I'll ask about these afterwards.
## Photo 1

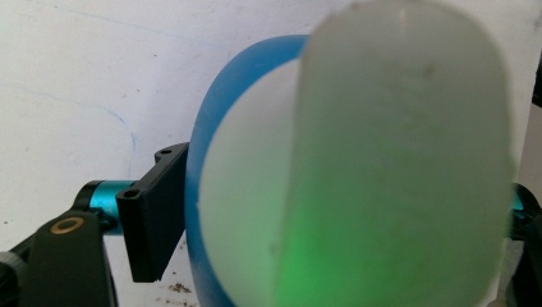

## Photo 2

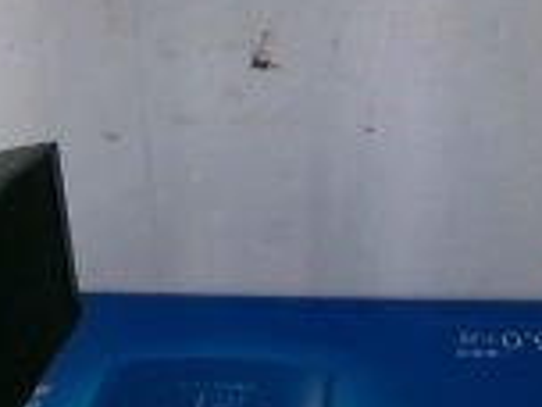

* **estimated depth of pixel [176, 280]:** 11.3 inches.
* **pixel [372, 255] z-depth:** 10.8 inches.
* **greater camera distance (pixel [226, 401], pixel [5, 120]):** Pixel [5, 120].
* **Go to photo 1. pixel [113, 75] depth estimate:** 8.7 inches.
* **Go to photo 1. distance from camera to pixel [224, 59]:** 8.8 inches.
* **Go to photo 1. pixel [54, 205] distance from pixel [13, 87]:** 4.0 inches.
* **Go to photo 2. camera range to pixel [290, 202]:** 10.7 inches.
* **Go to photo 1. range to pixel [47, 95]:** 8.6 inches.
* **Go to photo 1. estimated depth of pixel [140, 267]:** 3.3 inches.
